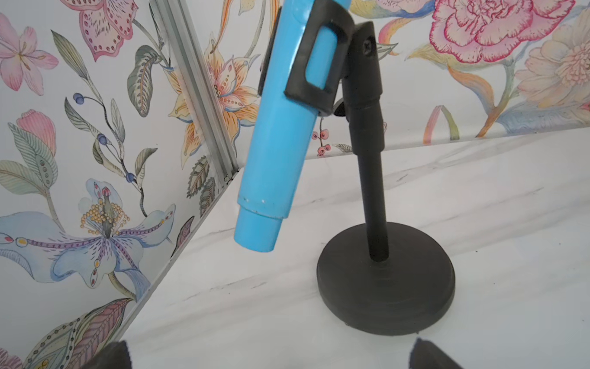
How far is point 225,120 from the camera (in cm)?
55.7

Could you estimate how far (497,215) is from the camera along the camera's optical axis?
0.970 ft

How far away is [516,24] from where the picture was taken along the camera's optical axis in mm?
402

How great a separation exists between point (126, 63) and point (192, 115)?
143 millimetres

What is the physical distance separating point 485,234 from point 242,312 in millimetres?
228

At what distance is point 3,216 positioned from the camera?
0.243 meters

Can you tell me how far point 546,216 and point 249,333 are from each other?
0.281 metres

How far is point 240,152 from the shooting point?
58.5 centimetres

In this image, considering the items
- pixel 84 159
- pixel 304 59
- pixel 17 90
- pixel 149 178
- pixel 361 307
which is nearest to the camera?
pixel 304 59

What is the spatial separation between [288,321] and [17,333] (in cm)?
25.4

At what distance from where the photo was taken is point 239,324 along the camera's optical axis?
24.3 cm

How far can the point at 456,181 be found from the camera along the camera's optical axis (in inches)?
14.08

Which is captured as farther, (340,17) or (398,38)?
(398,38)

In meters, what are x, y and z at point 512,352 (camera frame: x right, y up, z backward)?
(0.135, -0.098, -0.190)

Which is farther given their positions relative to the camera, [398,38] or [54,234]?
[398,38]

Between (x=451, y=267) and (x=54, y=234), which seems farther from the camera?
(x=54, y=234)

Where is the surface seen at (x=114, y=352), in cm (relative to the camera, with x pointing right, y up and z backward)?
(-5.5, -4.8, -8.3)

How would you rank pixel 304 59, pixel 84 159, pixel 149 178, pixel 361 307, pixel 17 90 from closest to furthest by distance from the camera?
1. pixel 304 59
2. pixel 361 307
3. pixel 17 90
4. pixel 84 159
5. pixel 149 178

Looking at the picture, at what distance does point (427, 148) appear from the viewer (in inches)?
17.30

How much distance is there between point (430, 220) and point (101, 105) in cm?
40.0

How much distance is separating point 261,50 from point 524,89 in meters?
0.385

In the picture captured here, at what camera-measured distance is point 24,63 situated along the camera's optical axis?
10.67 inches

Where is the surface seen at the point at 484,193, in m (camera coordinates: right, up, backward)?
(0.200, -0.009, -0.329)
